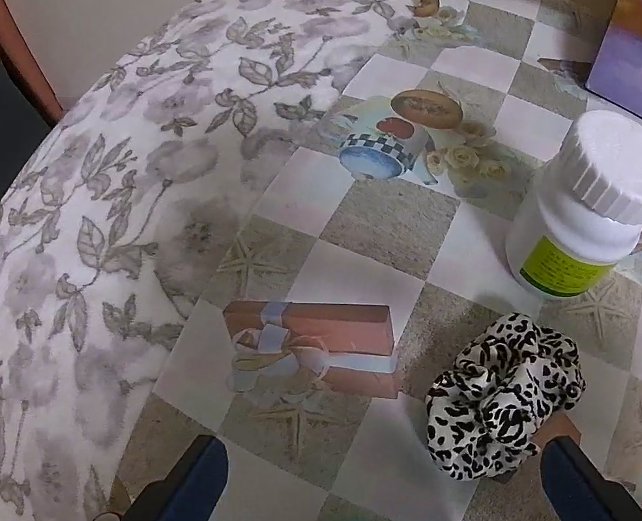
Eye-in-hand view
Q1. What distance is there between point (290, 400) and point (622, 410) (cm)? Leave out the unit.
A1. 18.4

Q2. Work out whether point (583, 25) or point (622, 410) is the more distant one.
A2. point (583, 25)

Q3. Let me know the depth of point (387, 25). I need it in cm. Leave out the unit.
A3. 34.0

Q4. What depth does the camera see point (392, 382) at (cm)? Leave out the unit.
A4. 19.1

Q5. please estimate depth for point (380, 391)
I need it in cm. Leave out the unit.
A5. 19.0

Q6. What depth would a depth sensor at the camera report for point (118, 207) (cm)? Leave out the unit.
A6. 27.8

